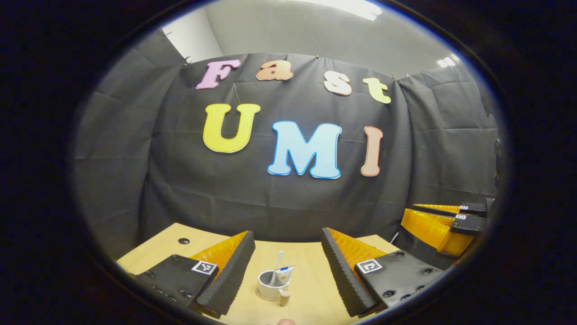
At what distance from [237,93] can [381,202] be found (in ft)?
4.27

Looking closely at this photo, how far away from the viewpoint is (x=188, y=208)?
2.417 feet

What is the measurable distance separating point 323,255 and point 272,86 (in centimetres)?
115.3

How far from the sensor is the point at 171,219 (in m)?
0.72

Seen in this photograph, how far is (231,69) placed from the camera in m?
0.81

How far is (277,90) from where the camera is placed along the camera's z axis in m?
0.82

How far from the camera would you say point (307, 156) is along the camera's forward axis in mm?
811

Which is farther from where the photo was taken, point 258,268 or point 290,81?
point 290,81

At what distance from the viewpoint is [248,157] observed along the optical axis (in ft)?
2.58

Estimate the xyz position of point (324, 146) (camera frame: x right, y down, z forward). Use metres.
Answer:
(0.211, -0.128, 0.815)

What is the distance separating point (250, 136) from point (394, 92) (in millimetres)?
1282

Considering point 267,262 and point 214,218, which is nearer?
point 267,262

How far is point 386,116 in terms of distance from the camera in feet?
2.79

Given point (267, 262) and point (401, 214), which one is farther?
point (401, 214)

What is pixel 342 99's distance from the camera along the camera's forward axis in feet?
2.75

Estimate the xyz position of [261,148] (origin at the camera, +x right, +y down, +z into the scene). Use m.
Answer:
(-0.152, -0.112, 0.795)

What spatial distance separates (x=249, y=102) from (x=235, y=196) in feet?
2.16

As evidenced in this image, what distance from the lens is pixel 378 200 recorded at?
0.83 metres

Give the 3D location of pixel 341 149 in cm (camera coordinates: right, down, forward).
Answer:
(31.5, -11.4, 82.3)

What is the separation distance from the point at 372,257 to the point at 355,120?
3.127ft

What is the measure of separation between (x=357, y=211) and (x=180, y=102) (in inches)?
61.45
